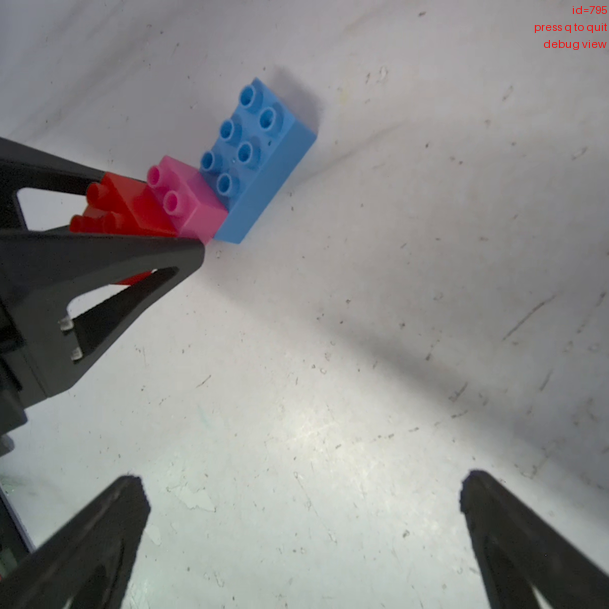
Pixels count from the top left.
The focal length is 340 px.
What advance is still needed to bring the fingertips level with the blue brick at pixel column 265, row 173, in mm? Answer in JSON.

{"result_mm": 96}

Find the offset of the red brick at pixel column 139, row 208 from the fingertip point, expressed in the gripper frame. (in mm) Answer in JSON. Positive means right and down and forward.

{"right_mm": -64, "down_mm": -56, "forward_mm": 74}

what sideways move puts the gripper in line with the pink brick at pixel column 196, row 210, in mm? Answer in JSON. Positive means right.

{"right_mm": -44}

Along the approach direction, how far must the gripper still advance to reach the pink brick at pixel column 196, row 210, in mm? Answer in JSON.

{"result_mm": 79}

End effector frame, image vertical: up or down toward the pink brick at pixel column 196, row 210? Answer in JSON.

{"result": "up"}

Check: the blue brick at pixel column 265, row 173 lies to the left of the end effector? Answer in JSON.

{"result": true}

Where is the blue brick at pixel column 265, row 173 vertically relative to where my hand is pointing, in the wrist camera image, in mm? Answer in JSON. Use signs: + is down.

{"down_mm": -66}

